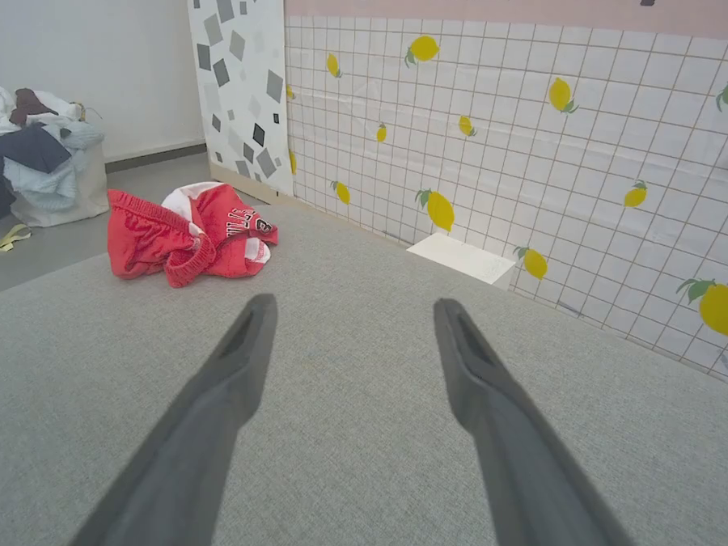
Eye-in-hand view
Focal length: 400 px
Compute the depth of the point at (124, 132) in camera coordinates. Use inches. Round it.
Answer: 71
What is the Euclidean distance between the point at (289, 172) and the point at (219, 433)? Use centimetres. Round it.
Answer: 138
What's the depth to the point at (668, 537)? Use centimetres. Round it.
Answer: 23
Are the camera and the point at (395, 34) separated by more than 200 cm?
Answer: no
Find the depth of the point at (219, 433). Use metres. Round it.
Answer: 0.07
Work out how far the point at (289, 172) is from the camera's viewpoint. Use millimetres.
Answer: 1377
